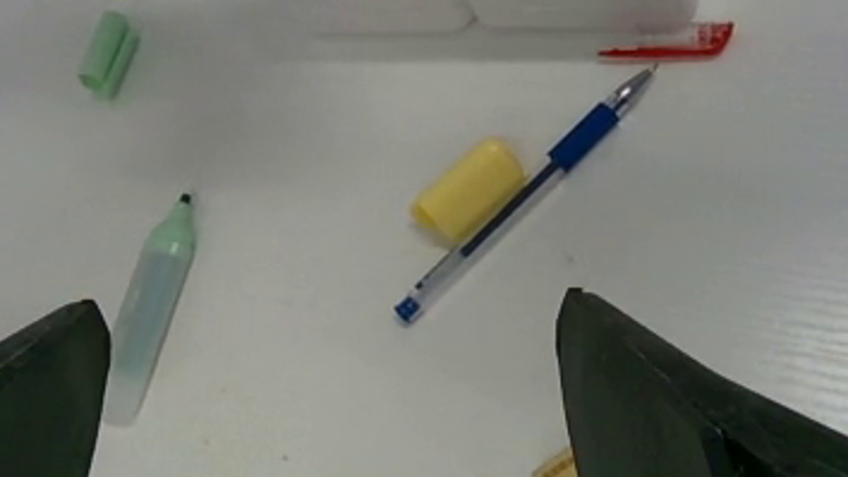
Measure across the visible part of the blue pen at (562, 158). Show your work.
Actual size ~ 13.6 cm
Endpoints: (400, 319), (654, 68)
Size in pixels = sqrt((654 - 400)**2 + (319 - 68)**2) = 357 px
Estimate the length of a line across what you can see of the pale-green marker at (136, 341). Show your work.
Actual size ~ 10.6 cm
Endpoints: (108, 423), (187, 194)
Size in pixels = sqrt((187 - 108)**2 + (423 - 194)**2) = 242 px
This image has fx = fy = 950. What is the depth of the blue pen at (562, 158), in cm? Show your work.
Depth = focal length * actual size / size in pixels = 950 * 13.6 / 357 = 36.2 cm
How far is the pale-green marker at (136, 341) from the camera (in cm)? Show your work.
Depth = focal length * actual size / size in pixels = 950 * 10.6 / 242 = 41.6 cm
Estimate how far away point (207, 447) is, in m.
0.382
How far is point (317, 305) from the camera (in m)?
0.387
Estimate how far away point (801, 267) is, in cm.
31.3
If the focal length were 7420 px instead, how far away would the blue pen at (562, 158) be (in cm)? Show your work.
Depth = focal length * actual size / size in pixels = 7420 * 13.6 / 357 = 282.7 cm
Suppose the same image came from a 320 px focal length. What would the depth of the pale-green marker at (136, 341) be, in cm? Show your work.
Depth = focal length * actual size / size in pixels = 320 * 10.6 / 242 = 14.0 cm
